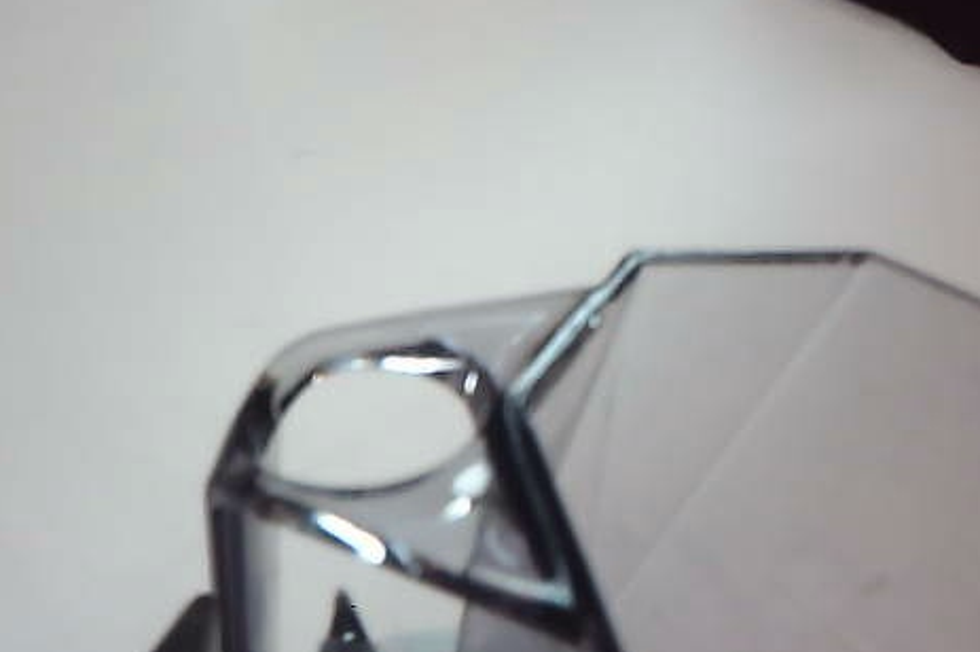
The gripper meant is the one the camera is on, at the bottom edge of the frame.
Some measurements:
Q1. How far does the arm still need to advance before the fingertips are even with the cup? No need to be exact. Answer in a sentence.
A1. Moving straight along its axis, the tool tip reaches the level of the cup after 102 millimetres.

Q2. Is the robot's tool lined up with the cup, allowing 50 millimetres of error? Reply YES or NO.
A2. NO

